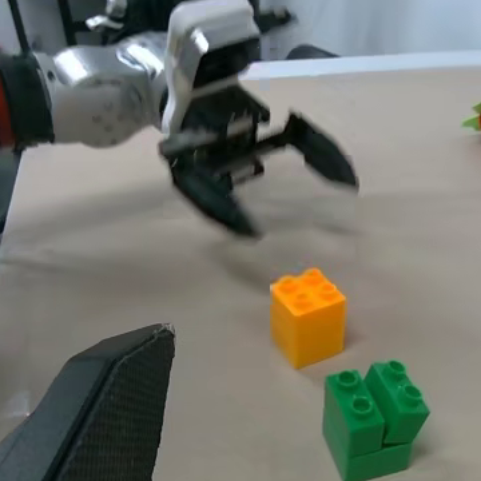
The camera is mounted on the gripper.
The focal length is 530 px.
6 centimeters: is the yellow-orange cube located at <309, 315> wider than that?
No

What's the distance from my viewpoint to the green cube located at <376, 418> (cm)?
20.6 centimeters

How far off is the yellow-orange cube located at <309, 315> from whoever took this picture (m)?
0.266 meters

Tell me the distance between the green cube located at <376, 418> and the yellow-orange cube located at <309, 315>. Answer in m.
0.075 meters

